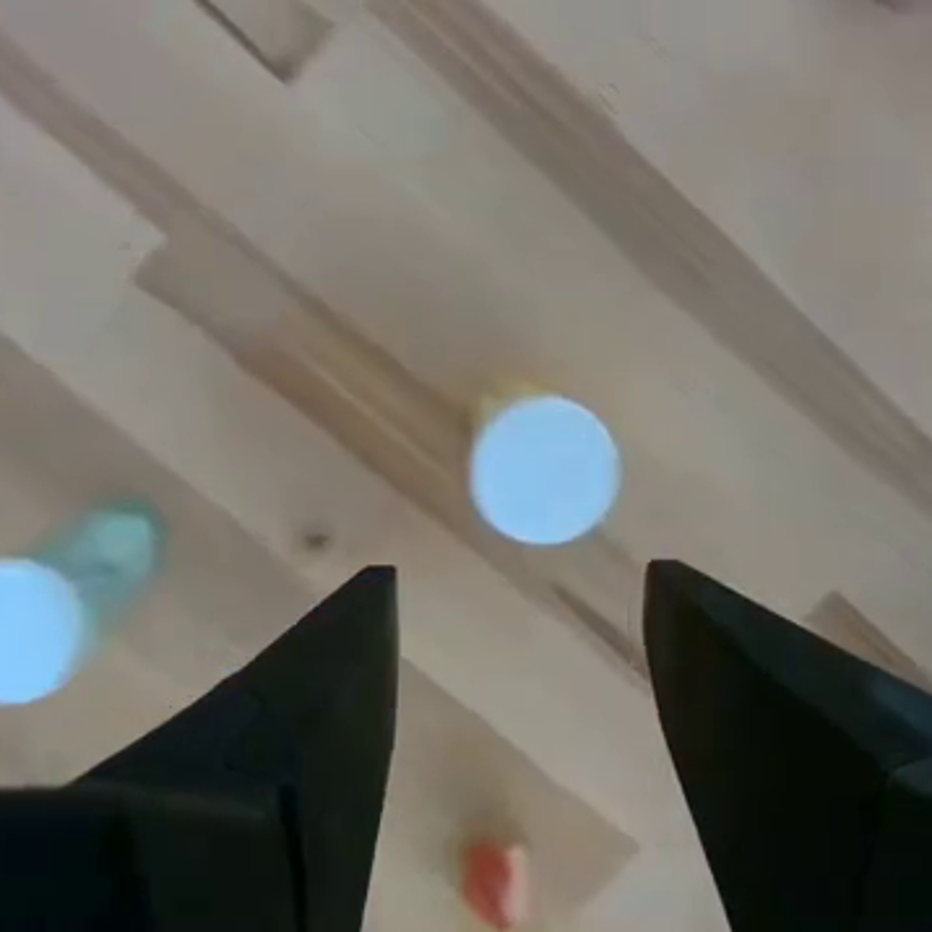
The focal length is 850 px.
Suppose the image is mirrored top-to-bottom; is the teal bottle at (11, 631) then positioned higher in it than the white-capped bottle at (545, 469)?
(1) yes
(2) no
Answer: 1
Were the white-capped bottle at (545, 469) swapped with the teal bottle at (11, 631), would the white-capped bottle at (545, 469) move toward the right side of the frame?
(1) yes
(2) no
Answer: 2
With x increasing to the right across the image, is the x-coordinate of the teal bottle at (11, 631) greater than that of the white-capped bottle at (545, 469)?
(1) yes
(2) no
Answer: 2
With y growing downward, would a filter keeping objects whose y is greater than the y of the white-capped bottle at (545, 469) keep the teal bottle at (11, 631)?
(1) no
(2) yes
Answer: 2
